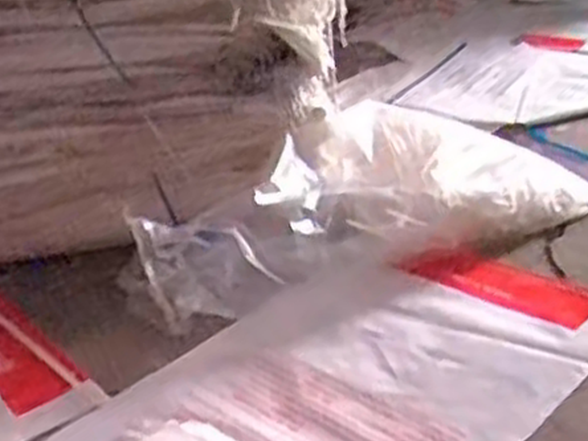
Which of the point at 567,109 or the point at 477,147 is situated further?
the point at 567,109

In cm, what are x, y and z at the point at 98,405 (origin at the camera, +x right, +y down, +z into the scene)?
(-27.0, 25.8, 128.9)

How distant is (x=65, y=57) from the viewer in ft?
4.89

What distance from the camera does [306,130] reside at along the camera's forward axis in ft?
5.06

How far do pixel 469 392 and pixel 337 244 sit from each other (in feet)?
1.21

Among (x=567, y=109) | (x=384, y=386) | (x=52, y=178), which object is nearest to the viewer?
(x=384, y=386)

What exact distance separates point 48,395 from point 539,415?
699 mm

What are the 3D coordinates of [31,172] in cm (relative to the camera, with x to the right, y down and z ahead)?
(-44.6, -8.1, 158.2)

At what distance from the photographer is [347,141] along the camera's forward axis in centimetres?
157.2

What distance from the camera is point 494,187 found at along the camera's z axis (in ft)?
4.95

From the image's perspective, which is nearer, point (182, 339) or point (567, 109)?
point (182, 339)

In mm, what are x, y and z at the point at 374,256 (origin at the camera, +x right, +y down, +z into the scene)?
(131, 58, 1471)

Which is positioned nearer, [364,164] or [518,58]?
[364,164]

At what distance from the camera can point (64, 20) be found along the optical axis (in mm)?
1459

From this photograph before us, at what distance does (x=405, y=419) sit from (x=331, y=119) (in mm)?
603

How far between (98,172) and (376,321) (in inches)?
21.97

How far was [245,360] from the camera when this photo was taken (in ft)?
4.45

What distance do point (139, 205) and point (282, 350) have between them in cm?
41.6

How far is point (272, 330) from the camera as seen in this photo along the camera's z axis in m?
1.43

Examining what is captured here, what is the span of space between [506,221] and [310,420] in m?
0.51

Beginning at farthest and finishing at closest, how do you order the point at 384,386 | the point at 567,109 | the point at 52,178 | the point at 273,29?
the point at 567,109 → the point at 52,178 → the point at 273,29 → the point at 384,386

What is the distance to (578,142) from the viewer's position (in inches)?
75.40

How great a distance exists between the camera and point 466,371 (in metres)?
1.25
